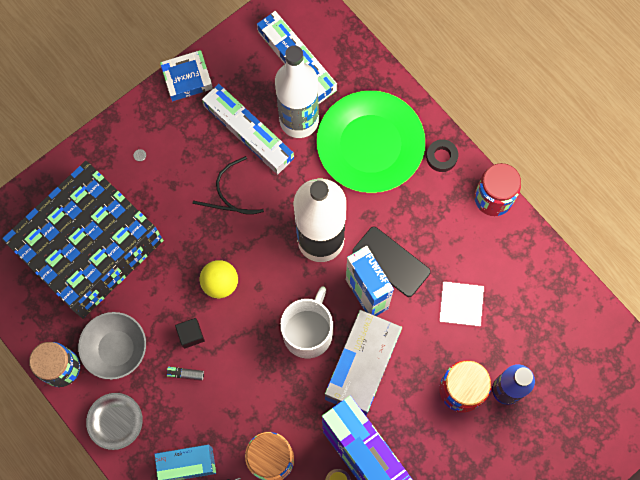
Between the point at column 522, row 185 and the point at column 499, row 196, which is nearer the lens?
Comparing how far the point at column 499, row 196 and the point at column 522, row 185 are from the camera, the nearer is the point at column 499, row 196.
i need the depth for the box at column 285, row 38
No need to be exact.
The camera's distance to the box at column 285, row 38 comes out to 209cm.
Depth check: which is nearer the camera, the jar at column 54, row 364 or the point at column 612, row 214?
Comparing the jar at column 54, row 364 and the point at column 612, row 214, the smaller distance from the camera belongs to the jar at column 54, row 364.
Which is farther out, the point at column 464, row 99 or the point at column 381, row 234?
Seen from the camera, of the point at column 464, row 99 and the point at column 381, row 234 the further one is the point at column 464, row 99.
